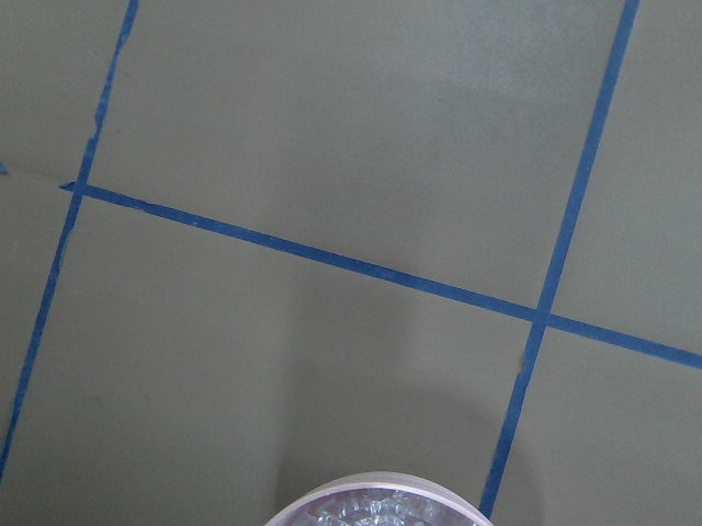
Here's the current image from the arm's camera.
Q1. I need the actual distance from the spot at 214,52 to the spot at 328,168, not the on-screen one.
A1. 14.3 centimeters

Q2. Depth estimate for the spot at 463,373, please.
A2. 39.4 centimeters

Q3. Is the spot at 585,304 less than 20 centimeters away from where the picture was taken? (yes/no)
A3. No

